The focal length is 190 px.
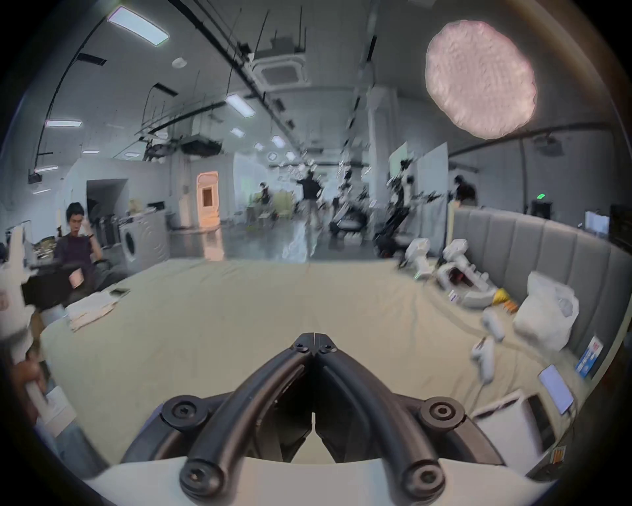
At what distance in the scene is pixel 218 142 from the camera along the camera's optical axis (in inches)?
232.42

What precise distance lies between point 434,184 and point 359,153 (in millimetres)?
4975

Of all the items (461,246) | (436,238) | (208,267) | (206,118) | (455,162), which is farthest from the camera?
(455,162)

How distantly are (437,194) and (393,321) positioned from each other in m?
2.49

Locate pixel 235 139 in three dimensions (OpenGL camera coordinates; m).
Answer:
(-3.242, 4.585, -6.169)

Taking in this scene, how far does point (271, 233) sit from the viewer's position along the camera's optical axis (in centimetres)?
490.4

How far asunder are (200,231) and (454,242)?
6622mm

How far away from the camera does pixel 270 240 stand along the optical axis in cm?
412.7

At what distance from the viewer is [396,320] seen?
1.657ft

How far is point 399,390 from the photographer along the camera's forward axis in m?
0.28

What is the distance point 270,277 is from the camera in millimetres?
840

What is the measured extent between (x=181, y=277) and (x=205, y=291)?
27.1 centimetres

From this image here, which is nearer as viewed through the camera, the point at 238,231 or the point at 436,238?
the point at 436,238

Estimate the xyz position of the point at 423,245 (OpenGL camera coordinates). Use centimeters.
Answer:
(51.9, 3.7, -80.9)

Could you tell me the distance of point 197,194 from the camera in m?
6.37

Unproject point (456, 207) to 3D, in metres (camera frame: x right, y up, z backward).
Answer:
(0.853, 0.276, -0.905)

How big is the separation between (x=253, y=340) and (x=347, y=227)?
12.047ft

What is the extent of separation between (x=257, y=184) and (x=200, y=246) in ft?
13.87

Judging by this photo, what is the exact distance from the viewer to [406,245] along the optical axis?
7.999 feet

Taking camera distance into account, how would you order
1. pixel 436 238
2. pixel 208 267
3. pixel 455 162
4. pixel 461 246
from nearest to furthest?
pixel 461 246 < pixel 208 267 < pixel 436 238 < pixel 455 162

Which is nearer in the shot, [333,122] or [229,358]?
[229,358]

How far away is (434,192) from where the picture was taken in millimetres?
2250

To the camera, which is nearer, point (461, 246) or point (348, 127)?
point (461, 246)
